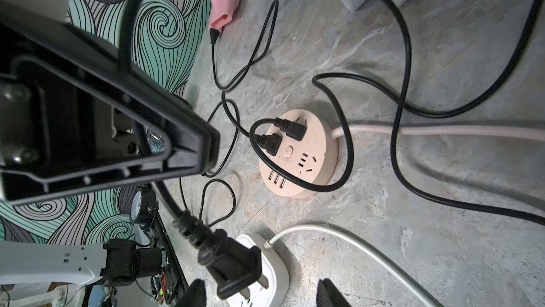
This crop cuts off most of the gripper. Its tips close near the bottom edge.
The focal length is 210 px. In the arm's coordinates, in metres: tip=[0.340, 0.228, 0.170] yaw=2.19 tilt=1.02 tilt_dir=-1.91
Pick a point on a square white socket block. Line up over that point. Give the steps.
Square white socket block: pixel (276, 266)
Spot straight below the gripper: (371, 267)
Offset right in the picture ≈ -0.108 m
Offset up in the picture ≈ -0.004 m
Picture right, in the arm's axes = (cos(yaw), sin(yaw)) = (cos(2.19), sin(2.19)) = (-0.580, 0.814)
Picture up, in the arm's axes = (-sin(yaw), cos(yaw)) = (-0.814, -0.580)
Move = offset right × picture right + offset up × picture up = -0.108 × (-0.580, 0.814) + (-0.004) × (-0.814, -0.580) = (0.066, -0.086) m
New position = tip + move = (0.340, 0.228) + (0.066, -0.086) = (0.406, 0.142) m
Distance to move = √(0.066² + (-0.086)²) = 0.108 m
Lined up to begin with (within 0.02 m)? 0.108 ≥ 0.02, so no
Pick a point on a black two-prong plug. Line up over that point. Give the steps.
Black two-prong plug: pixel (234, 272)
Spot straight below the gripper: (371, 267)
Offset right in the picture ≈ -0.015 m
Offset up in the picture ≈ 0.007 m (measured parallel to the ground, though from here the point appears below the landing spot)
Picture right, in the arm's axes = (cos(yaw), sin(yaw)) = (cos(2.19), sin(2.19)) = (-0.580, 0.814)
Picture up, in the arm's axes = (-sin(yaw), cos(yaw)) = (-0.814, -0.580)
Move = offset right × picture right + offset up × picture up = -0.015 × (-0.580, 0.814) + 0.007 × (-0.814, -0.580) = (0.003, -0.016) m
New position = tip + move = (0.340, 0.228) + (0.003, -0.016) = (0.343, 0.212) m
Distance to move = √(0.003² + (-0.016)²) = 0.016 m
Lined up to begin with (within 0.02 m)? 0.016 < 0.02, so yes
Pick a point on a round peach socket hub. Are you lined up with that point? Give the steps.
Round peach socket hub: pixel (300, 152)
Spot straight below the gripper: (371, 267)
Offset right in the picture ≈ -0.055 m
Offset up in the picture ≈ 0.121 m
Picture right, in the arm's axes = (cos(yaw), sin(yaw)) = (cos(2.19), sin(2.19)) = (-0.580, 0.814)
Picture up, in the arm's axes = (-sin(yaw), cos(yaw)) = (-0.814, -0.580)
Move = offset right × picture right + offset up × picture up = -0.055 × (-0.580, 0.814) + 0.121 × (-0.814, -0.580) = (-0.067, -0.115) m
New position = tip + move = (0.340, 0.228) + (-0.067, -0.115) = (0.273, 0.113) m
Distance to move = √((-0.067)² + (-0.115)²) = 0.133 m
Lined up (within 0.02 m)? 0.133 ≥ 0.02, so no
